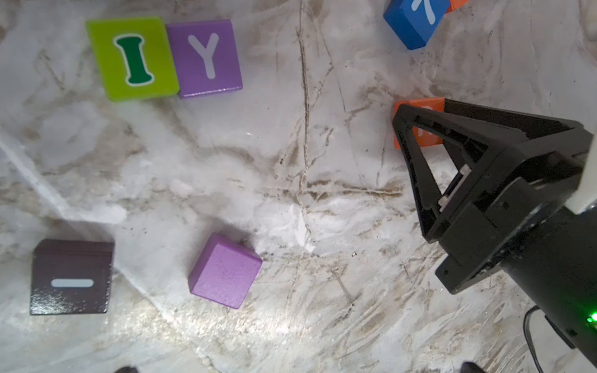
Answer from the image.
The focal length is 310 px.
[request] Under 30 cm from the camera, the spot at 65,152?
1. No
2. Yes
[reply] 2.
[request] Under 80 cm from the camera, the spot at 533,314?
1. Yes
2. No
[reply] 1.
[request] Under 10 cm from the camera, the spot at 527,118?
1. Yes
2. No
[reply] 2.
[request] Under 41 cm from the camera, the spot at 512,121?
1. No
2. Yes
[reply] 2.
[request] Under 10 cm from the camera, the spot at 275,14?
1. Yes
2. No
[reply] 2.
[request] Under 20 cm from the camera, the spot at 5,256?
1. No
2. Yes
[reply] 2.
